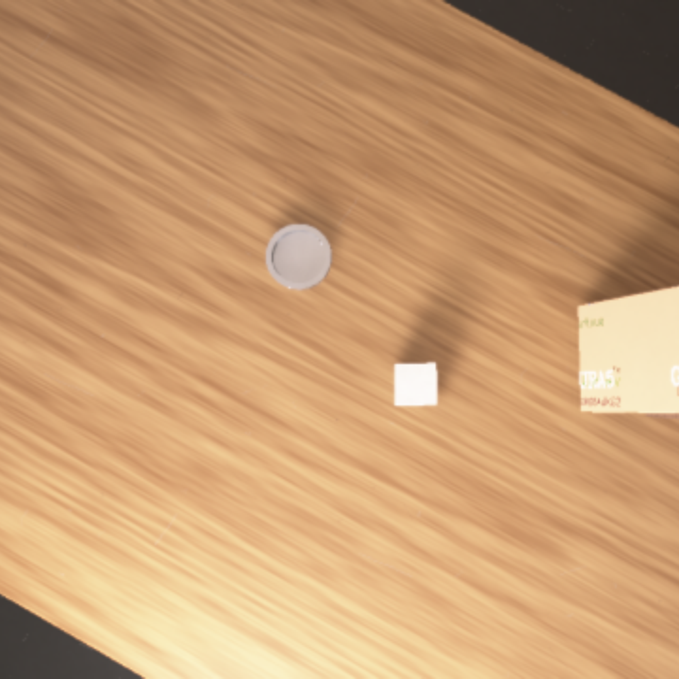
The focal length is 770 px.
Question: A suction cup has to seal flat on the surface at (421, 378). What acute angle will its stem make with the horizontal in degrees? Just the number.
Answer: 90

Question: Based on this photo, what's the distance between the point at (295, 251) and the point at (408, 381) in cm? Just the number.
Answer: 14

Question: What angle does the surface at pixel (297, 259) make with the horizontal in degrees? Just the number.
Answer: 0

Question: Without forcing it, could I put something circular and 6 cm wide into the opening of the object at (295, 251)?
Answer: Nope

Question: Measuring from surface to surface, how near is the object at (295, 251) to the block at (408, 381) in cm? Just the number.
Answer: 9

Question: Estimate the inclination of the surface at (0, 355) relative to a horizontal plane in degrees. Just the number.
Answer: 0

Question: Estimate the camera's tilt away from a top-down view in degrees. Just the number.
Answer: 7

